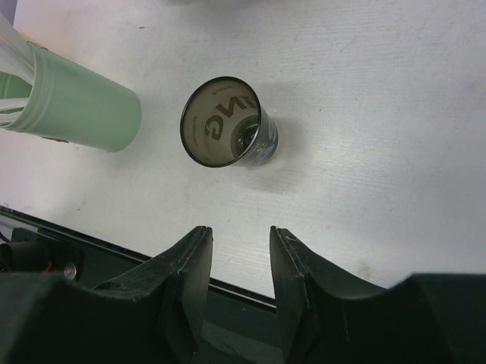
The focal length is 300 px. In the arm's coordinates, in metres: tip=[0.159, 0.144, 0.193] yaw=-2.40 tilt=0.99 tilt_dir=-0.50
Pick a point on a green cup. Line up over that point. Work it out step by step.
Green cup: pixel (74, 105)
Spot straight below the gripper: (316, 206)
Error right in the picture: about -0.272 m
Error up in the picture: about 0.119 m
Picture right, in the arm's axes = (cos(yaw), sin(yaw)) = (cos(-2.40), sin(-2.40)) = (-0.737, -0.675)
Picture up, in the arm's axes = (-sin(yaw), cos(yaw)) = (0.675, -0.737)
Move = error right * picture right + error up * picture up = -0.272 * (-0.737, -0.675) + 0.119 * (0.675, -0.737) = (0.281, 0.096) m
Target = tip + move = (0.159, 0.144) + (0.281, 0.096) = (0.440, 0.240) m
Distance to move = sqrt(0.281^2 + 0.096^2) = 0.297 m
Lined up before moving (within 0.02 m)? 0.297 >= 0.02, so no
